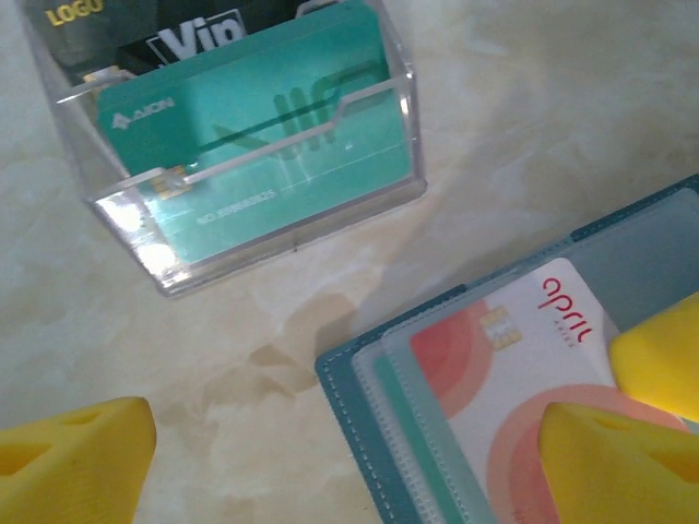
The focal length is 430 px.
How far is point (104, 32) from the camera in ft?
0.422

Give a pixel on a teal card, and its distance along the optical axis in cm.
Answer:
(274, 98), 13.1 cm

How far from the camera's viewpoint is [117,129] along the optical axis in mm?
124

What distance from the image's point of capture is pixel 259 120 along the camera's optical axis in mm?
133

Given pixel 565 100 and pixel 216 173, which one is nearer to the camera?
pixel 216 173

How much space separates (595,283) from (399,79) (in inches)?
3.64

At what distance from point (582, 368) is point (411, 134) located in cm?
9.0

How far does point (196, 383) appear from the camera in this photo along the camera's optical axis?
0.146 meters

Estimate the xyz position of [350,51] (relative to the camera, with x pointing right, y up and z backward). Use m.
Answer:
(0.002, 0.065, -0.130)

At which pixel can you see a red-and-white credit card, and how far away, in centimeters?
(513, 361), 13.2 centimeters

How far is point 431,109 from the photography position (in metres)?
0.175

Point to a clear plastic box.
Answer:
(263, 224)

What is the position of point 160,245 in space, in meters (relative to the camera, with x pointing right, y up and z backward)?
(-0.060, 0.007, -0.142)

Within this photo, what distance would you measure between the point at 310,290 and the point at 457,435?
6.7 centimetres

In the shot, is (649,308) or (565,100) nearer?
(649,308)

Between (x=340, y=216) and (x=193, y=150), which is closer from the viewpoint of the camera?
(x=193, y=150)

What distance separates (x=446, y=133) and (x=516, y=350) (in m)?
0.089

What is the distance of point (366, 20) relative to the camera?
0.127 metres

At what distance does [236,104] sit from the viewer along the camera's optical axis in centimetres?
12.9

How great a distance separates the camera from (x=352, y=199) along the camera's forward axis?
0.154 metres
